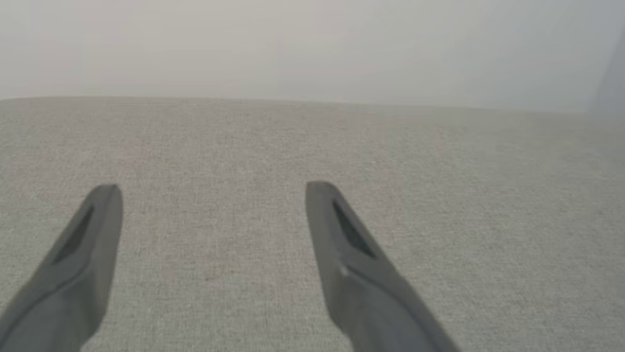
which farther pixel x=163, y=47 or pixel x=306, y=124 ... pixel x=163, y=47
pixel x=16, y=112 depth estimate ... 460 mm
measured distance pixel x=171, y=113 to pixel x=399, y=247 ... 274 mm
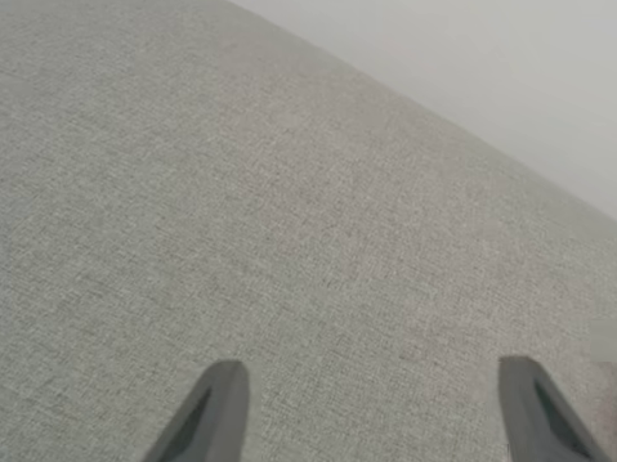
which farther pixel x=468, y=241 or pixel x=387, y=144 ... pixel x=387, y=144
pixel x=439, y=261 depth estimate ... 341 mm
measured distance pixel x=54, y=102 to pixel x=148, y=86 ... 58 mm
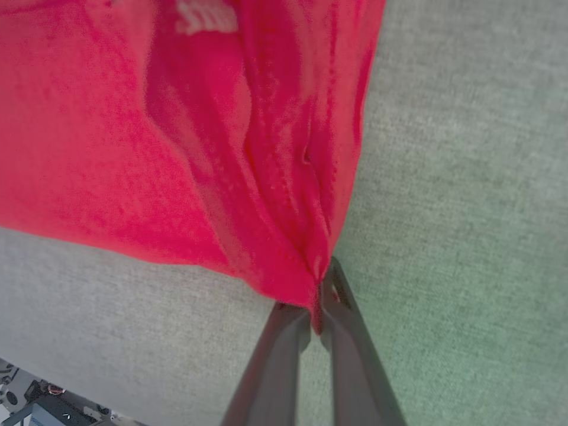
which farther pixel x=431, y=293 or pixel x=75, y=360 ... pixel x=75, y=360
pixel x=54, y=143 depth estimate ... 112 mm
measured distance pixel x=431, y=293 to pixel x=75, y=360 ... 172 mm
